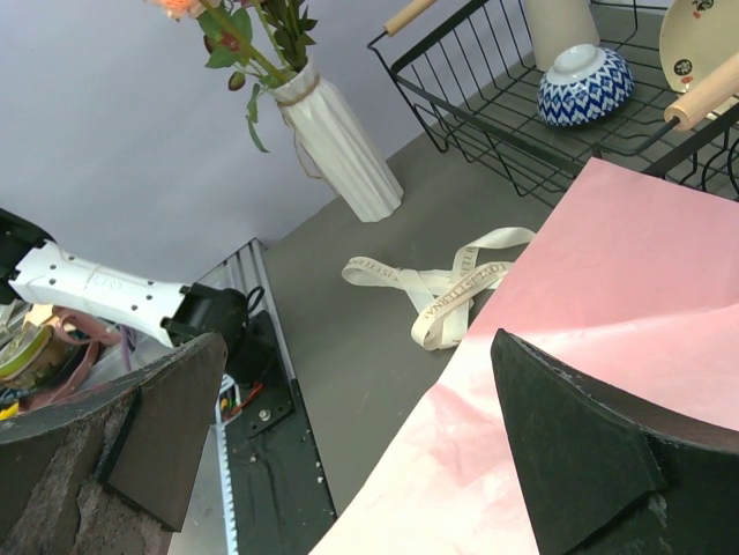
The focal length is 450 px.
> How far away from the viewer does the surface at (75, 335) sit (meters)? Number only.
0.834
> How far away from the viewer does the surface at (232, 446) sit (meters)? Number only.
0.554
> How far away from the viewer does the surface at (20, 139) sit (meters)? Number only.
0.634
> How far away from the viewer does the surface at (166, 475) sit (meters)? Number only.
0.105
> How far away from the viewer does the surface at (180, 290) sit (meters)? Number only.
0.526
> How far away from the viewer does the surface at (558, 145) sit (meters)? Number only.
0.568
